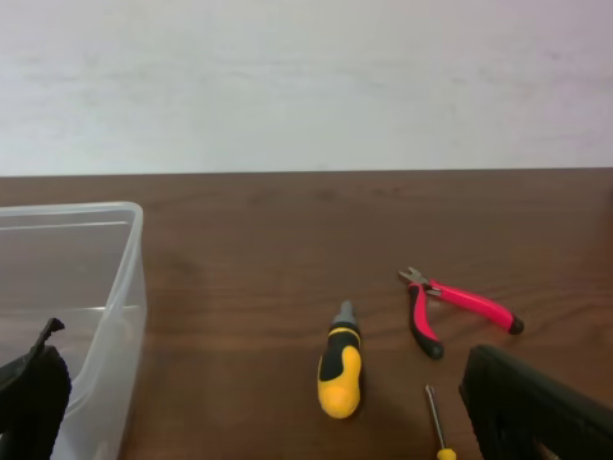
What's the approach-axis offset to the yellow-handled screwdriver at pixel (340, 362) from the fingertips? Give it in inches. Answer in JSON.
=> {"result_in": 5.5}
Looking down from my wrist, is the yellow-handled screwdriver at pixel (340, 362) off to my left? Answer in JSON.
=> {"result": false}
